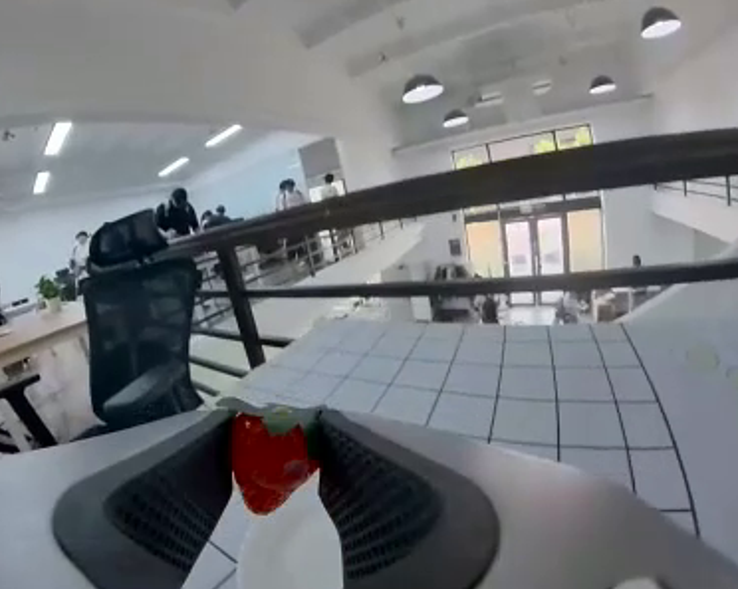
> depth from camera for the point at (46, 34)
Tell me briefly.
Around 0.816 m.
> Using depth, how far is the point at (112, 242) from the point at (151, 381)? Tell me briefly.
About 0.673 m.
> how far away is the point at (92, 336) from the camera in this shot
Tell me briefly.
Roughly 0.791 m.
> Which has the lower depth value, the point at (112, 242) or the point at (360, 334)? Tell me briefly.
The closer one is the point at (360, 334).
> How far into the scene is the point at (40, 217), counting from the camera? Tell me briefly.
The point at (40, 217) sits about 3.551 m away.
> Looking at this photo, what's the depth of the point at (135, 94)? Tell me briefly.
Roughly 1.581 m from the viewpoint.
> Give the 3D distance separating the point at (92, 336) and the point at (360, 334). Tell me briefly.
About 0.996 m apart.
